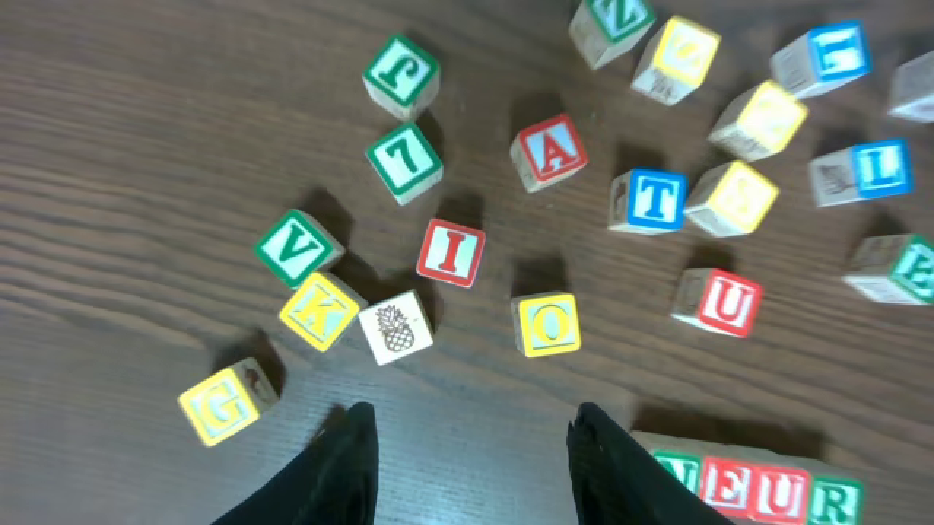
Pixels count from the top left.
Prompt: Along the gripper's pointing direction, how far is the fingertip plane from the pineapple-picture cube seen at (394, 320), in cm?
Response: 13.2 centimeters

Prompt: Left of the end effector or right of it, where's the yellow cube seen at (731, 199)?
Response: Right

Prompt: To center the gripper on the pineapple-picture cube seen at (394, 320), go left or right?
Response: Left

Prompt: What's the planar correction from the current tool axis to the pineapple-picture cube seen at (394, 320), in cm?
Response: Left 3.8 centimeters, down 6.0 centimeters

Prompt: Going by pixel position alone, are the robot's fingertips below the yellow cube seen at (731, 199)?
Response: Yes

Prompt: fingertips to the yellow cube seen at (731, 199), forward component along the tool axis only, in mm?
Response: 173 millimeters

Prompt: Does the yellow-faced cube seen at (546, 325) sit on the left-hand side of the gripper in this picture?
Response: No

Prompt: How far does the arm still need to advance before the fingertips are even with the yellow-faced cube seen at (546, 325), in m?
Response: 0.136 meters

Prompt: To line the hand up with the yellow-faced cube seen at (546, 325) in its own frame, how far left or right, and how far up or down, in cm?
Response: Right 4.0 centimeters, down 6.5 centimeters

